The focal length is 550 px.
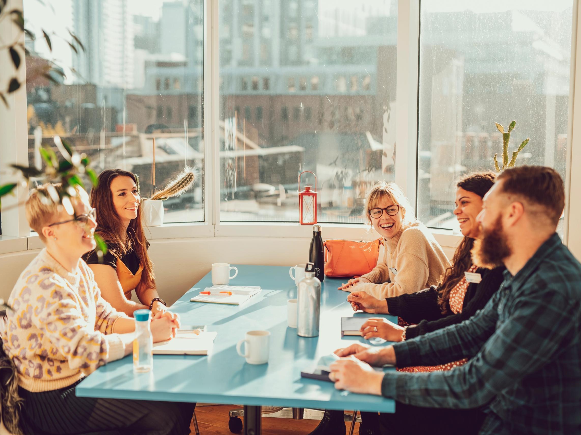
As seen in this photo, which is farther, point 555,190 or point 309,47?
point 309,47

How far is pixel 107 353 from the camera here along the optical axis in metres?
1.68

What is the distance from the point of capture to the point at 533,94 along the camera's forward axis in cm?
303

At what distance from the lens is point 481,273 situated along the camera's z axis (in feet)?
6.56

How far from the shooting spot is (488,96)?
126 inches

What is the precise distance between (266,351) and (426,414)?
2.11 feet

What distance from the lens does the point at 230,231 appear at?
3659 millimetres

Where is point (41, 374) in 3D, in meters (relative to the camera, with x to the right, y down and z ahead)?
(-0.78, 0.49, 1.71)

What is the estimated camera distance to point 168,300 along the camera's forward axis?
11.4 ft

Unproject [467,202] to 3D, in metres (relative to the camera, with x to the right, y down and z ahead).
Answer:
(0.73, -0.06, 2.26)

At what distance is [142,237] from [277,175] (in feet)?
3.97

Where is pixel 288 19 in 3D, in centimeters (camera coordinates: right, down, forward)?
(-2, -135, 372)

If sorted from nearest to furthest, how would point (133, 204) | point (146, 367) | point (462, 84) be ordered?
point (146, 367)
point (133, 204)
point (462, 84)

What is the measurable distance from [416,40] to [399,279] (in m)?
1.71

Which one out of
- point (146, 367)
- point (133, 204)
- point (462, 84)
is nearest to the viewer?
point (146, 367)

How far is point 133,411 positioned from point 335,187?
2.34 metres

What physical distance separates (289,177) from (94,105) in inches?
52.7

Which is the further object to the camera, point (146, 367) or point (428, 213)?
point (428, 213)

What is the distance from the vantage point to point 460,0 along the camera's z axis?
3297 millimetres

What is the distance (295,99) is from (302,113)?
0.35ft

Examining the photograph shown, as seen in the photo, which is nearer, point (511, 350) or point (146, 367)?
point (511, 350)

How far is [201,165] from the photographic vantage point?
3.73m

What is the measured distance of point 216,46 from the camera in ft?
11.9
